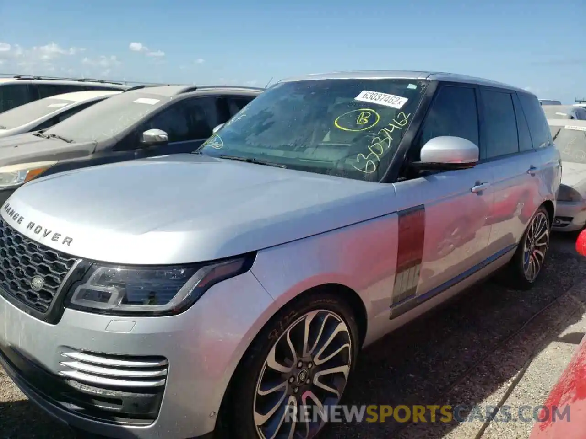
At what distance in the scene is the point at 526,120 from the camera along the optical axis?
4.39 m

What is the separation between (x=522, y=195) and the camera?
12.9ft

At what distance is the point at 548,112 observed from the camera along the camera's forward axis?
34.2 feet

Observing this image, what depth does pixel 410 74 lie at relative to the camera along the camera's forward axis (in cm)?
326

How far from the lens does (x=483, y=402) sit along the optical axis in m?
2.82

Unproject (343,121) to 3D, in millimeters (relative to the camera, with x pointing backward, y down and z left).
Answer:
(-3057, -619, -321)

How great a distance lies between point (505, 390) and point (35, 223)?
2.76 meters

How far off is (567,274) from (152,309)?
4.76 metres

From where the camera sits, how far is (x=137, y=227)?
1884 mm

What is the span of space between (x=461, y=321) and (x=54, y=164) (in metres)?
3.87

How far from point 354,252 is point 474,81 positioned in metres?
2.14

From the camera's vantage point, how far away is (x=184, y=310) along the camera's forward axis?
1.75 metres

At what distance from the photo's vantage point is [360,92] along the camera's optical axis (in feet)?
10.5

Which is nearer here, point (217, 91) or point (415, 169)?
point (415, 169)

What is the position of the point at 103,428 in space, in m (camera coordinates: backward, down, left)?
(-1.82, 0.79, 0.72)

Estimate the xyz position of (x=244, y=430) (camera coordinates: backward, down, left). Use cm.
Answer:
(-197, 87, 20)

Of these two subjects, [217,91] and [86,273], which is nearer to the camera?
[86,273]

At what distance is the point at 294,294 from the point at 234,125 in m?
1.90

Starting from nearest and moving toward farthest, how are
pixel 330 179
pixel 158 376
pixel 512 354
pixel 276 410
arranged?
pixel 158 376
pixel 276 410
pixel 330 179
pixel 512 354

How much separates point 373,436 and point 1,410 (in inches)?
77.7

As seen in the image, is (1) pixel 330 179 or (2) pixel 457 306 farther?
(2) pixel 457 306

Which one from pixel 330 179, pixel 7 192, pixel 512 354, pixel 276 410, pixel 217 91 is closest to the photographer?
pixel 276 410

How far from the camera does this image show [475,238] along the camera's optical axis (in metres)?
3.31
